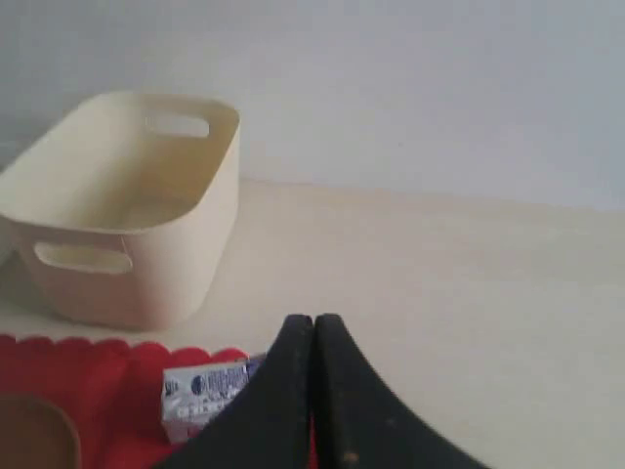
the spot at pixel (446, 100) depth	22.4 inches.
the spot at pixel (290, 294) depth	20.1 inches.
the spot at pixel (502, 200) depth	26.0 inches.
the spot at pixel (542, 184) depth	25.1 inches.
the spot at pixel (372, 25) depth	20.5 inches.
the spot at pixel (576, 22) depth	19.8 inches.
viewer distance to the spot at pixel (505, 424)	16.2 inches.
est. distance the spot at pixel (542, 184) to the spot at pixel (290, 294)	14.6 inches.
